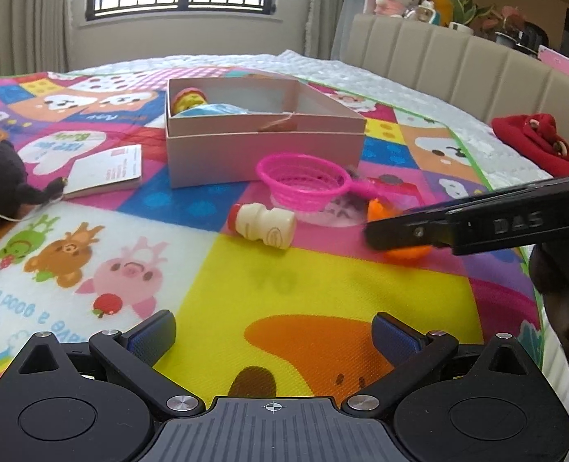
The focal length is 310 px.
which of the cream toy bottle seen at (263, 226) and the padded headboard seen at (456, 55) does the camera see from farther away the padded headboard
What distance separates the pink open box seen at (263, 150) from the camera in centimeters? 27 cm
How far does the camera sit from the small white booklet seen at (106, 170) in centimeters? 26 cm
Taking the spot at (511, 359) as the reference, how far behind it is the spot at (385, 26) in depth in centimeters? 115 cm
